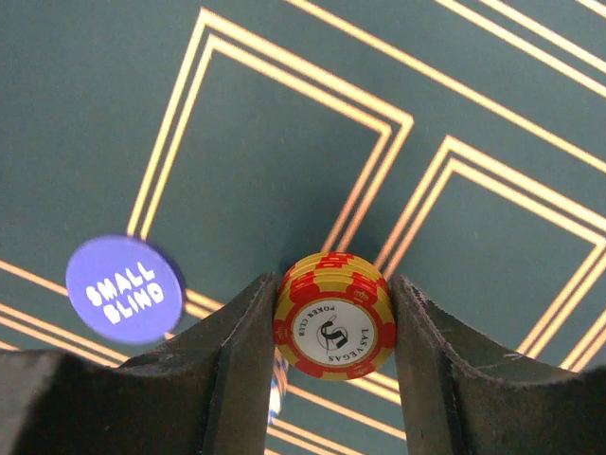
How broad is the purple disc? 4.7cm
